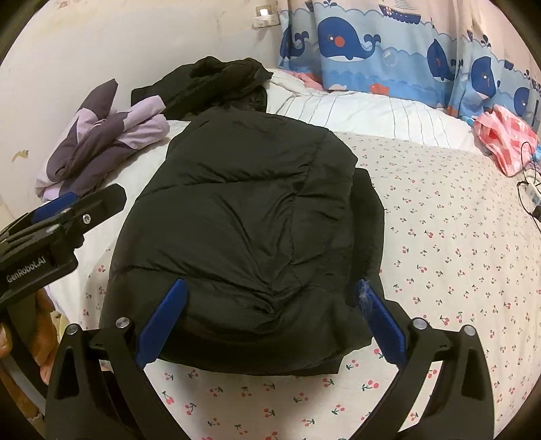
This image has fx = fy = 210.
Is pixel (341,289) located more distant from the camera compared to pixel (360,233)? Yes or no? No.
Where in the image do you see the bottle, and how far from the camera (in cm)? I don't see the bottle anywhere in the frame.
